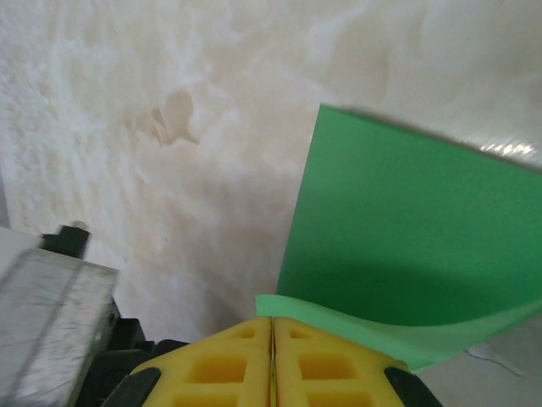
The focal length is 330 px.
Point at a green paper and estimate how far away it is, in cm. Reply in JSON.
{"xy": [417, 231], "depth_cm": 9.5}
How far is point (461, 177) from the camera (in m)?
0.086
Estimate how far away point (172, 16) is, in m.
0.161
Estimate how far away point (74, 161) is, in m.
0.290
